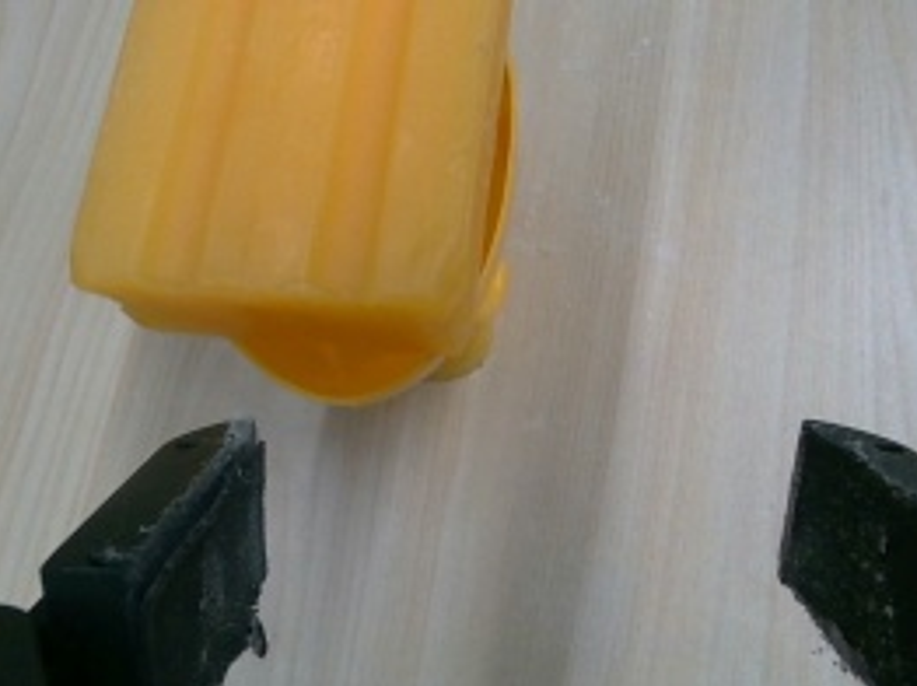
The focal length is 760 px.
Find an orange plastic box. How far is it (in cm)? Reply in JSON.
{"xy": [292, 218], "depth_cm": 12.8}
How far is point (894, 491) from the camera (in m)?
0.078
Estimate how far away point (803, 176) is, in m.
0.210
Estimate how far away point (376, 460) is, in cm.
20.6
